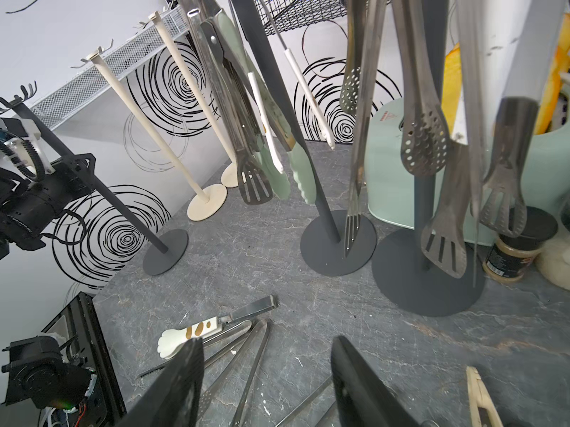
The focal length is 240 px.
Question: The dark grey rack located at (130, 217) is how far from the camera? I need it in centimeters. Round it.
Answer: about 53 centimeters

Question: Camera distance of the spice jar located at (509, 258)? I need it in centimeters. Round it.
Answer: about 30 centimeters

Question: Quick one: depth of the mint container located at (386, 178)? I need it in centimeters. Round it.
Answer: about 37 centimeters

